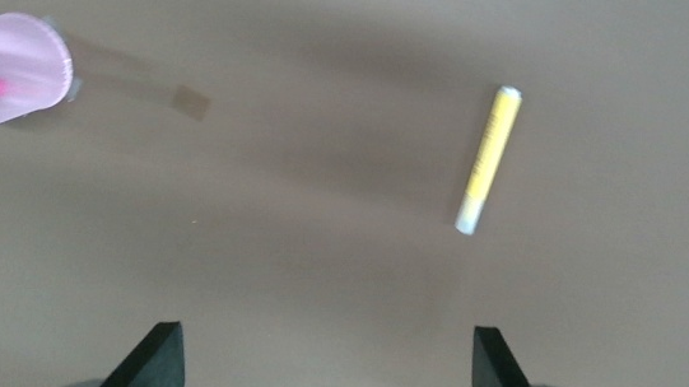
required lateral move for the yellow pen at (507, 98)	right
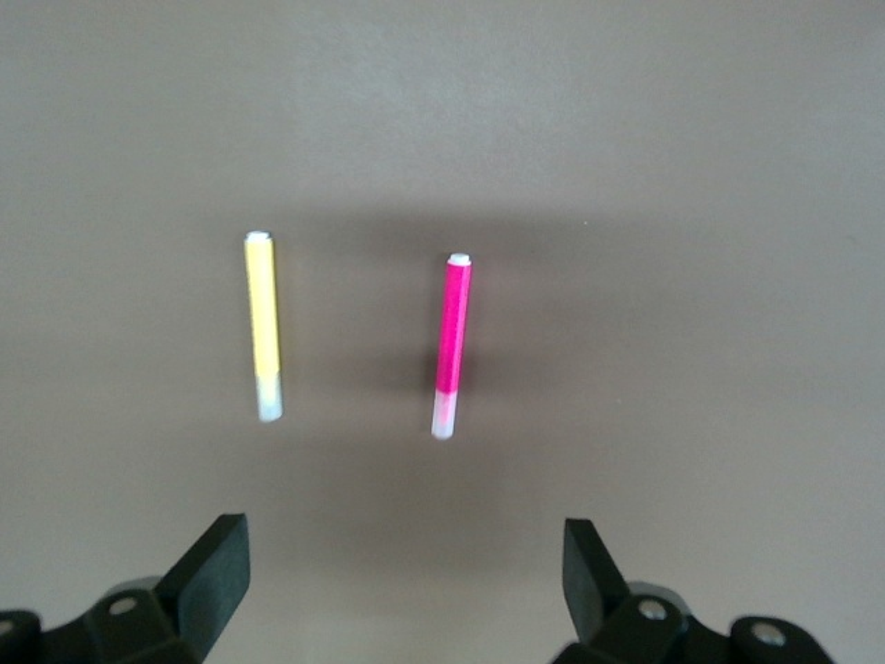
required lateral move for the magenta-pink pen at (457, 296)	right
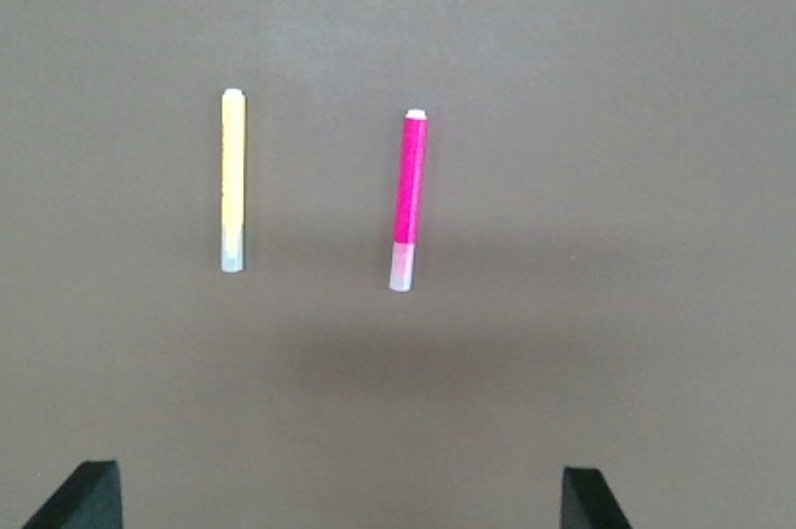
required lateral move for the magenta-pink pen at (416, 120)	right
